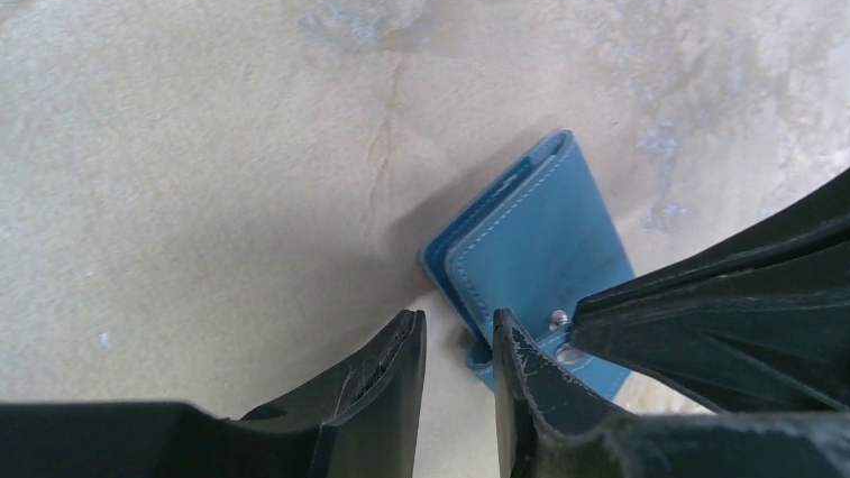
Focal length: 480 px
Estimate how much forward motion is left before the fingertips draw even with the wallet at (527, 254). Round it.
About 1 in.

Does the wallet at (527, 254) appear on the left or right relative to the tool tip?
Right.

